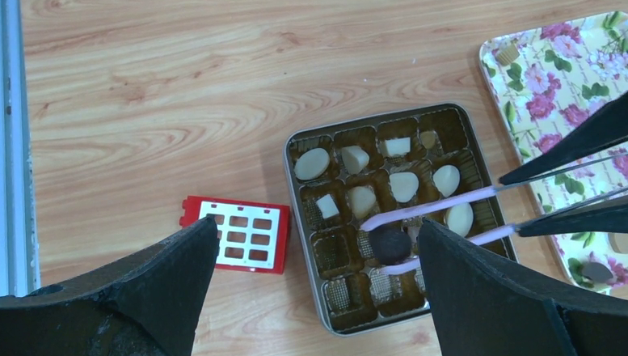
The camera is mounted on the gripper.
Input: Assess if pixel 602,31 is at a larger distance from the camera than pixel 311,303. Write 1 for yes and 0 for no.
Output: 1
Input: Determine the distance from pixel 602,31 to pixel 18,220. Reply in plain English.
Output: Between pixel 602,31 and pixel 18,220, the distance is 71.6 cm.
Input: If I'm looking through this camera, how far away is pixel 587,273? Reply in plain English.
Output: The distance from the camera to pixel 587,273 is 35.1 cm.
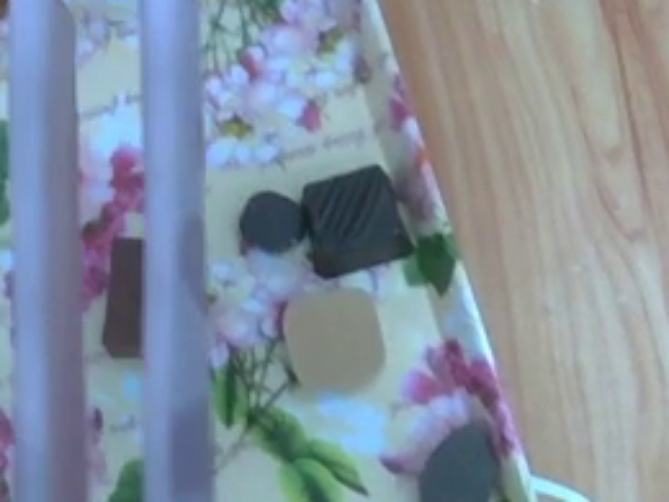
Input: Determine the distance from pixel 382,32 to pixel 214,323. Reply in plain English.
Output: Between pixel 382,32 and pixel 214,323, the distance is 9.6 cm.
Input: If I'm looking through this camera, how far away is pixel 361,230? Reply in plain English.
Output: The distance from the camera to pixel 361,230 is 32.0 cm.
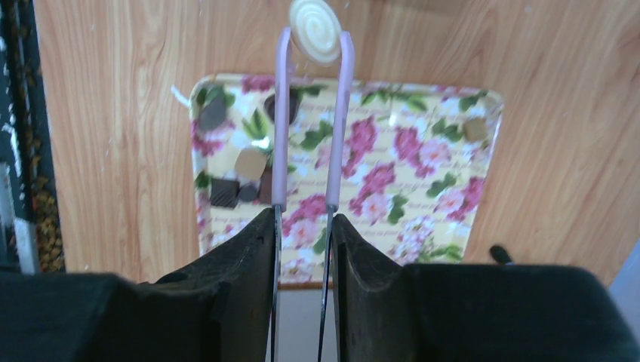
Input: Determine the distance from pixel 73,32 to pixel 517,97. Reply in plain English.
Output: Between pixel 73,32 and pixel 517,97, the distance is 40.8 cm.
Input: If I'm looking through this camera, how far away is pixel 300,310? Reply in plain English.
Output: The distance from the camera to pixel 300,310 is 38.6 cm.
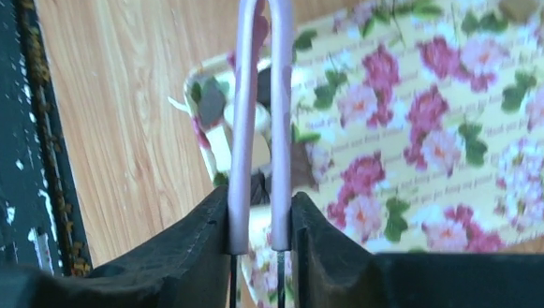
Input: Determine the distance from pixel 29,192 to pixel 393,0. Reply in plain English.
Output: Between pixel 29,192 and pixel 393,0, the distance is 34.7 cm.
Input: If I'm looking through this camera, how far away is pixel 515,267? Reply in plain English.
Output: The distance from the camera to pixel 515,267 is 3.4 cm.
